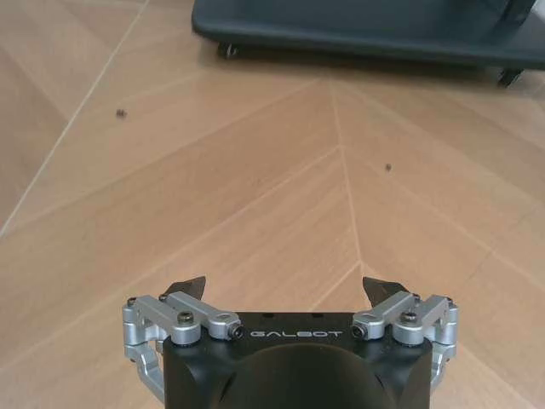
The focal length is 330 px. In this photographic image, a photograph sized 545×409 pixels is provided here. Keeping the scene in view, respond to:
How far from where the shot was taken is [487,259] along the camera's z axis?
403 millimetres

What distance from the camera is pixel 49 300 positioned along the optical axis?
1.049ft

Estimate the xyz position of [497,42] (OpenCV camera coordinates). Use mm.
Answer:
(405, -291, 582)

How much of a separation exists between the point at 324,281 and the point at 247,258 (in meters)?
0.09

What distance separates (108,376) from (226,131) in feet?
1.11

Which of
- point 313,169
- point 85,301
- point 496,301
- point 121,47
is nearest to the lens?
point 85,301

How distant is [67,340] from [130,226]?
129 mm

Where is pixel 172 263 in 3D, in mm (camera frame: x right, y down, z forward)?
(-103, 61, 357)

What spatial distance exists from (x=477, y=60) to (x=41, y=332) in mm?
729

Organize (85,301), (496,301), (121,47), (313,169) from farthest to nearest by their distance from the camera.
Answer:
(121,47)
(313,169)
(496,301)
(85,301)

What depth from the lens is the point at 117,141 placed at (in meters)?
0.46

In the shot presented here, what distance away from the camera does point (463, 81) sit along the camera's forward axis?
2.151ft

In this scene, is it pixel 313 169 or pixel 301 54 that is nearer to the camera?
pixel 313 169

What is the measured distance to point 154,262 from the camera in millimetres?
355

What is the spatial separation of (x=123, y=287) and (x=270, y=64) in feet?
1.54

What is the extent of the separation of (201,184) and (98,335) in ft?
0.67

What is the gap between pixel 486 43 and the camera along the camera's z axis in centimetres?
57.6

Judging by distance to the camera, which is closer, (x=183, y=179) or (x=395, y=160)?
(x=183, y=179)

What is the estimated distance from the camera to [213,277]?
0.35 metres

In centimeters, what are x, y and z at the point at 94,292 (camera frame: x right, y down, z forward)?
(-17.2, 8.5, 32.9)

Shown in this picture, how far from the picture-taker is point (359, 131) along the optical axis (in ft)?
1.73

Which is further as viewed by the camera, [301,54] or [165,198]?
[301,54]

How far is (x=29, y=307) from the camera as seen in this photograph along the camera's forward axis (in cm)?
31.4
